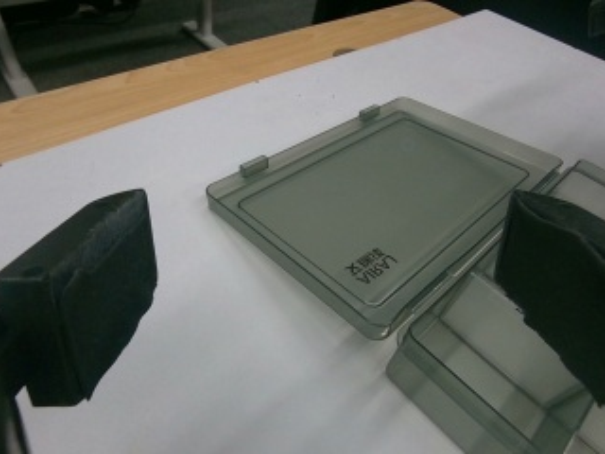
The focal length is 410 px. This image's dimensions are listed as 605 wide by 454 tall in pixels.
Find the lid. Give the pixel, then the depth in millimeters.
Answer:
[375, 203], 272 millimeters

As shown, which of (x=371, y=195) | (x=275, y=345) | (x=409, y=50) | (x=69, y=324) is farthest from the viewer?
(x=409, y=50)

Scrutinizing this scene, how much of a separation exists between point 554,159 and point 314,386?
22.5 cm

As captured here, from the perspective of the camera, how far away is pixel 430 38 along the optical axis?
18.69 inches

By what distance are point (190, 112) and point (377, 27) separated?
1.057 ft

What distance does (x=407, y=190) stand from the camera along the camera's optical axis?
0.936ft

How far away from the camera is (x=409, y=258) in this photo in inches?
9.44

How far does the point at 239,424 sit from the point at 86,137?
217 millimetres

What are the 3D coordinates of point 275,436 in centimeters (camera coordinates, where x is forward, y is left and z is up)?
(16.9, 1.1, -8.7)

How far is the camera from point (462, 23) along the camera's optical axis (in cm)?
52.1

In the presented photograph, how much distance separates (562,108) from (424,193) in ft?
0.759

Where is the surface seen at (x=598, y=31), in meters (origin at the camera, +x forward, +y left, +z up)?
(0.281, -0.203, 0.134)

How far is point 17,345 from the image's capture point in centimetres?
6.1

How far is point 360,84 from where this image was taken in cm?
38.0

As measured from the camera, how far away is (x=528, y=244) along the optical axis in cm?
8.8

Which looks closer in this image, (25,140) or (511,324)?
(511,324)

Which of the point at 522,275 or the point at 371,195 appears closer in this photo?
the point at 522,275

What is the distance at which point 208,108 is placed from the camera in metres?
0.320
